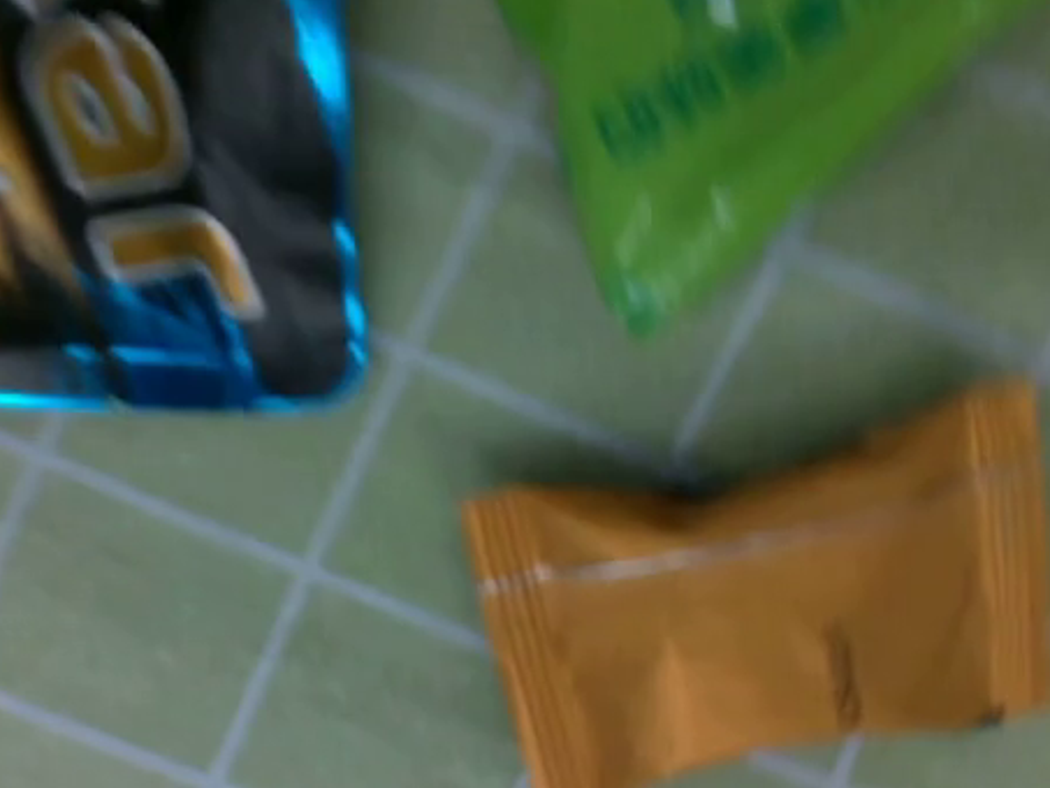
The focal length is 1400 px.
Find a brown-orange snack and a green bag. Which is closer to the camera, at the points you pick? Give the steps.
Brown-orange snack: at (863, 589), depth ≈ 22.0 cm
Green bag: at (712, 103), depth ≈ 19.5 cm
Depths: 19.5 < 22.0
Closer to the camera: green bag
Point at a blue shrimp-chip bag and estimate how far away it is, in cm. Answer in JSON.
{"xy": [12, 195], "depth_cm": 20.4}
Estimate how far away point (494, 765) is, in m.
0.236
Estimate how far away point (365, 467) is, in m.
0.232
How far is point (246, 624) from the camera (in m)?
0.233
